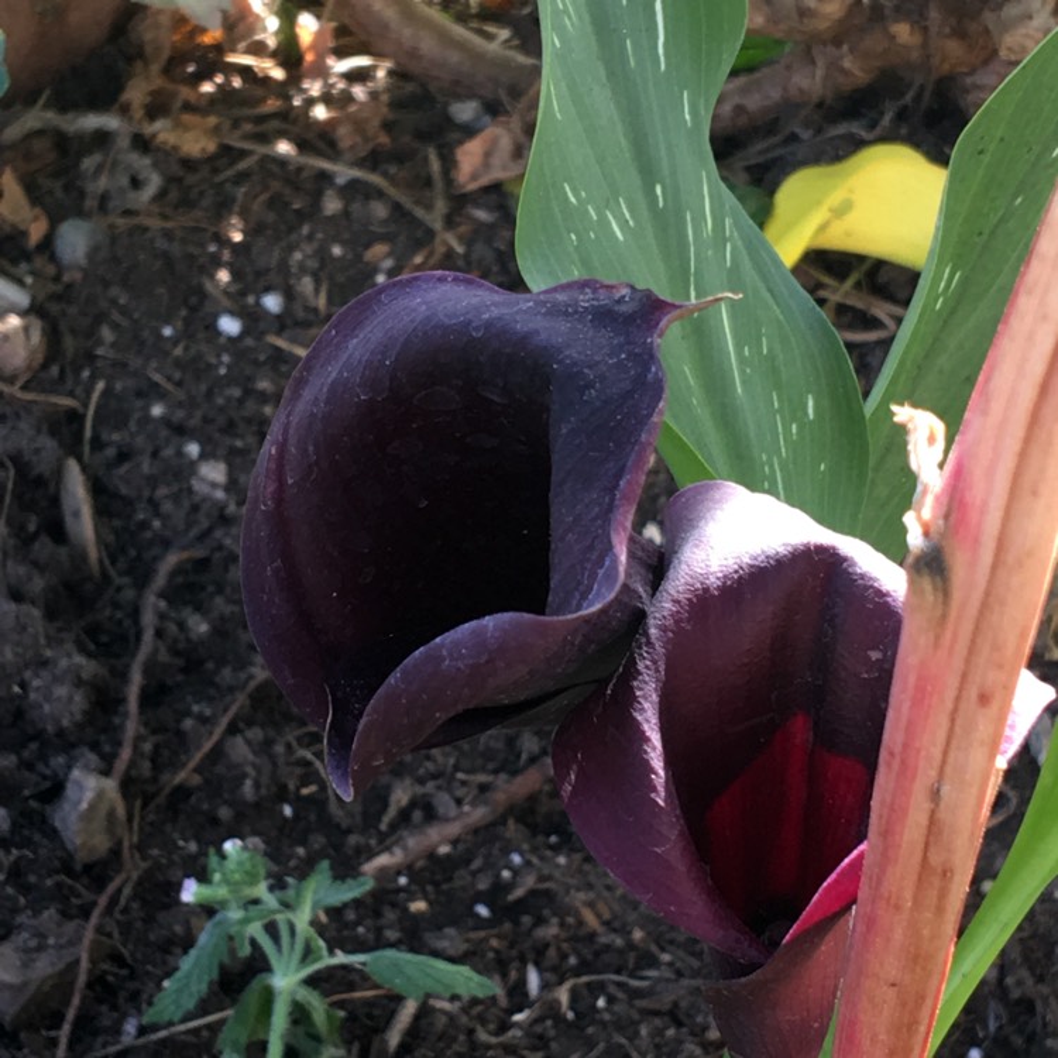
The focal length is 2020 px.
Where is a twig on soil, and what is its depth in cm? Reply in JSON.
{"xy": [144, 656], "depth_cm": 34.0}
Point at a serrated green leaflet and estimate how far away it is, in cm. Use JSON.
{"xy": [423, 975], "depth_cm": 27.9}
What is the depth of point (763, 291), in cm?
28.2
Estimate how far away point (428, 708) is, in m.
0.20
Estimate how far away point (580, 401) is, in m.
0.21
